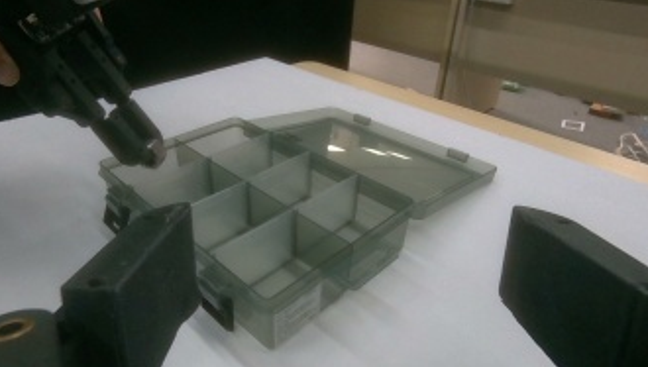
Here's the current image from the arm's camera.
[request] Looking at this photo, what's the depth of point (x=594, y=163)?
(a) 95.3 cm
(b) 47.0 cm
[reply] b
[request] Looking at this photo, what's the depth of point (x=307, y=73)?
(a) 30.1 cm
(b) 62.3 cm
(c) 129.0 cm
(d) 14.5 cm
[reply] b
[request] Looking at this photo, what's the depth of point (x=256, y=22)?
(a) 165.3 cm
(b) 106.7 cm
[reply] b
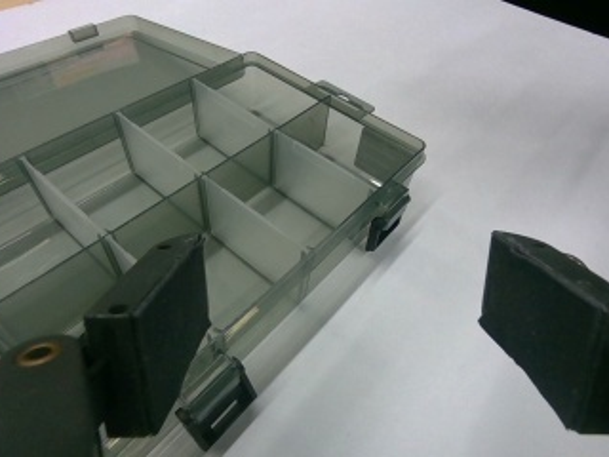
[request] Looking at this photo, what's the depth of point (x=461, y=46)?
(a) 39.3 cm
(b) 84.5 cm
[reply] a
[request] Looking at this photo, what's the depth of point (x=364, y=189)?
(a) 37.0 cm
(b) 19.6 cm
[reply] b
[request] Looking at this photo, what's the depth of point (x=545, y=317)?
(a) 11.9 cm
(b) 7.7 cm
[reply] b
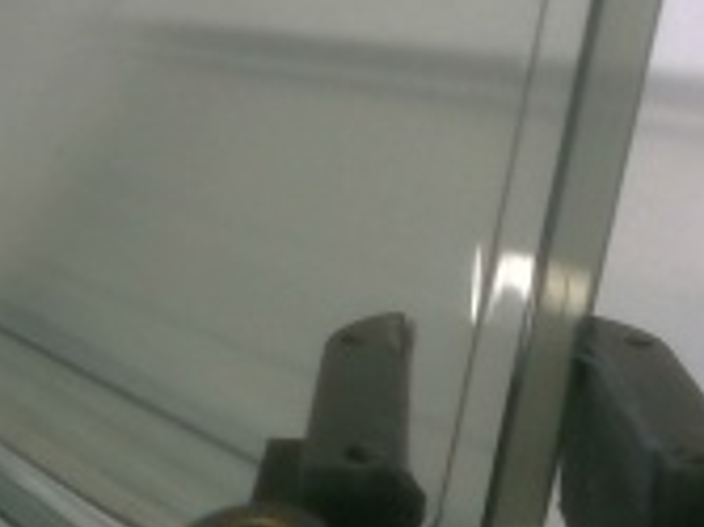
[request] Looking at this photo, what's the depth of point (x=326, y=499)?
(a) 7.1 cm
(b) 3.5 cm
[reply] a
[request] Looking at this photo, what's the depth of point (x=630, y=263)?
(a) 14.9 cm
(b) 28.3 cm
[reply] a
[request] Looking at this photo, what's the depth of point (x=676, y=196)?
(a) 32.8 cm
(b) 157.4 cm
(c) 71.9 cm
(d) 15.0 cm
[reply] d
